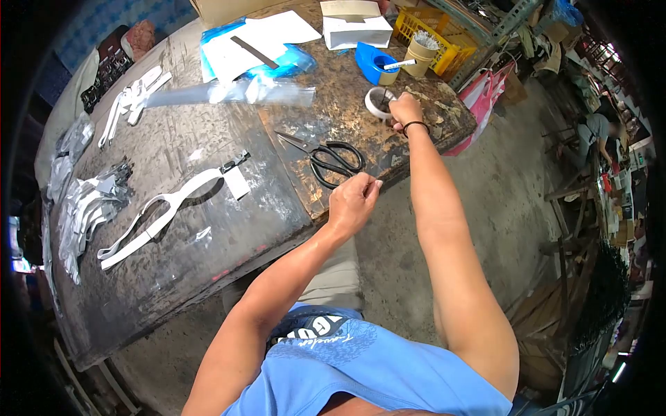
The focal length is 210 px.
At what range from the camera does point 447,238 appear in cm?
28.0

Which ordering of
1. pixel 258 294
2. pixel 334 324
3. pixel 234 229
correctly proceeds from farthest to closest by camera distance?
pixel 234 229 > pixel 334 324 > pixel 258 294

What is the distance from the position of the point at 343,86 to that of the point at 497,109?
6.132ft

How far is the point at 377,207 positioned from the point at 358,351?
3.597ft

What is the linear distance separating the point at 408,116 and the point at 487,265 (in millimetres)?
1479

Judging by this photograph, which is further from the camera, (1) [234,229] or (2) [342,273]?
(2) [342,273]

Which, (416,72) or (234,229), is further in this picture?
(416,72)

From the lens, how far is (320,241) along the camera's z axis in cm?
35.2

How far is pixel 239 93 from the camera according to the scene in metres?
0.489

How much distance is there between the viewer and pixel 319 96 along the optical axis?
50.6cm

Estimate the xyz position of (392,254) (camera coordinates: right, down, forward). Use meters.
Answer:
(0.348, 0.257, 1.243)

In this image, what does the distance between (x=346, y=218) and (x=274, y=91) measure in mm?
410

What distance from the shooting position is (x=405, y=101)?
0.410 m

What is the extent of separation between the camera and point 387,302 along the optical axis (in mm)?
1178

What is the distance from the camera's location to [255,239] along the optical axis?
1.404 ft

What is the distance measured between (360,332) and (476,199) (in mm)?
1482

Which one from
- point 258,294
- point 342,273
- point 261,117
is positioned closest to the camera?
point 258,294

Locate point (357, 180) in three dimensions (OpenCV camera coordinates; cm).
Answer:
(3.9, -5.3, 36.1)

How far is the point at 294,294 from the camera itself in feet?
1.084

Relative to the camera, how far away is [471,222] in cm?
133.2

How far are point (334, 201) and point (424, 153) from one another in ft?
0.619

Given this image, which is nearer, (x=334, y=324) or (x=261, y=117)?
(x=334, y=324)

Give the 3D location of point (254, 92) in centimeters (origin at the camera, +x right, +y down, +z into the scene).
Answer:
(-22.7, -33.7, 50.1)
